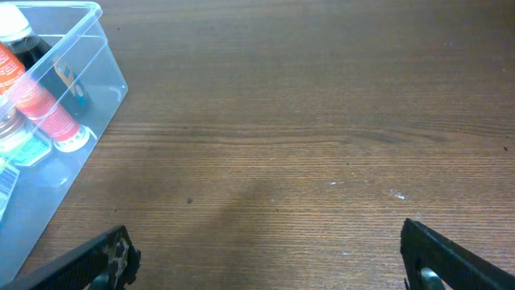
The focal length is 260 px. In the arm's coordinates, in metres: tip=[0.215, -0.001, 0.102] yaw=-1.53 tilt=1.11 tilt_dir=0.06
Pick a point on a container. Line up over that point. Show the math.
Container: pixel (36, 180)
Spot straight below the gripper: below the image
Gap right in the image ~ -0.185 m
Gap up in the image ~ 0.077 m
Image right, in the arm's axes = (cos(yaw), sin(yaw)) = (cos(-1.53), sin(-1.53)) = (0.041, -0.999)
Image up, in the arm's axes = (-sin(yaw), cos(yaw)) = (0.999, 0.041)
Move = gap right * image right + gap up * image up = -0.185 * (0.041, -0.999) + 0.077 * (0.999, 0.041) = (0.069, 0.188) m
New position = tip + move = (0.215, -0.001) + (0.069, 0.188) = (0.284, 0.187) m
Distance to move = sqrt(0.069**2 + 0.188**2) = 0.200 m
Lined up before the move (within 0.02 m)? 0.200 >= 0.02, so no
